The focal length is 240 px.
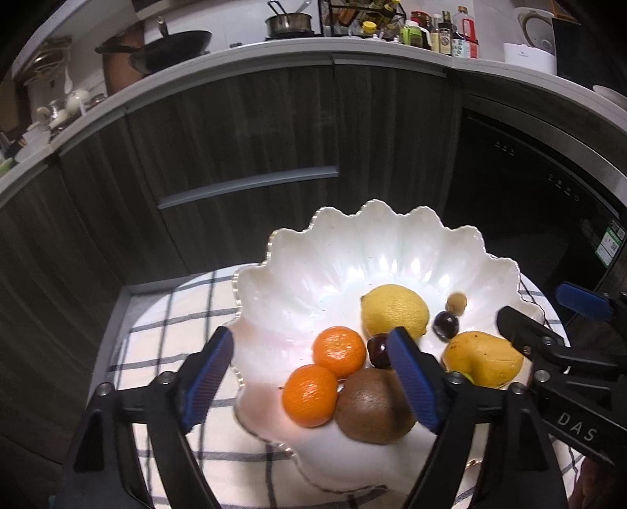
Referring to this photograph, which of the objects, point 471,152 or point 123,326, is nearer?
point 471,152

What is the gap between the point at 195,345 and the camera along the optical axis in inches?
9.23

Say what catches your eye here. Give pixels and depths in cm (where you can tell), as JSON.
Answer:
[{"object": "saucepan", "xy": [290, 23]}, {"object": "scalloped white bowl", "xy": [352, 243], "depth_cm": 27.7}, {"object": "wok", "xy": [172, 47]}, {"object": "kiwi", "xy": [372, 407], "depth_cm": 13.3}]

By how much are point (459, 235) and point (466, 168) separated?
0.56 metres

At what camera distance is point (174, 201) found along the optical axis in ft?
2.17

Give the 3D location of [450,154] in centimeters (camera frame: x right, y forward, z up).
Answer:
(47.4, 65.2, 37.9)

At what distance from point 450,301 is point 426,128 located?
0.64 m

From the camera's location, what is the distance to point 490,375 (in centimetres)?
13.9

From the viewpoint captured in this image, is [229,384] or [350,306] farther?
[350,306]

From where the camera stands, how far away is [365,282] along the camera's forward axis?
27.3cm

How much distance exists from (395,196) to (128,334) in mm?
820

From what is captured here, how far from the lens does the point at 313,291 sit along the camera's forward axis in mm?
256

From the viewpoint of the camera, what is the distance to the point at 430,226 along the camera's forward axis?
0.844 feet

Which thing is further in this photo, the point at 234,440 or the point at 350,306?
the point at 350,306

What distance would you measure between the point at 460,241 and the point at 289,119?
0.54 m

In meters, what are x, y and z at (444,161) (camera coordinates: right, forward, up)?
(0.465, 0.685, 0.366)

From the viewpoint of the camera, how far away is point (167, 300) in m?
0.28

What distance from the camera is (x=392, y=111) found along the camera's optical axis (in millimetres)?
566
